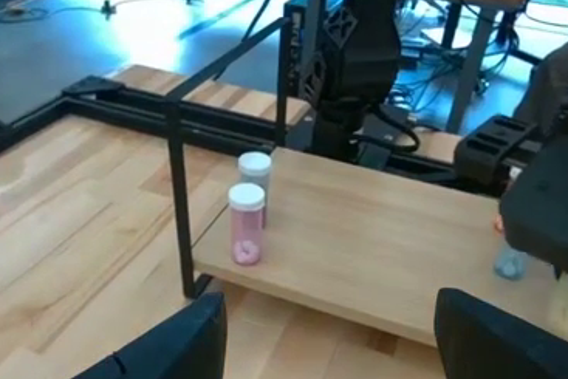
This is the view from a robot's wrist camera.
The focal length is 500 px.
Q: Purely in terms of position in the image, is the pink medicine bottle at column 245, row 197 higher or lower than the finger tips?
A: Higher.
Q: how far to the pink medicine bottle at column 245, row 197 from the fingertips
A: About 0.255 metres.
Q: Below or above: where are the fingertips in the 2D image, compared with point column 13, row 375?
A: Above.
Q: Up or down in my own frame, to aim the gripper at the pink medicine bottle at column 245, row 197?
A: Down.
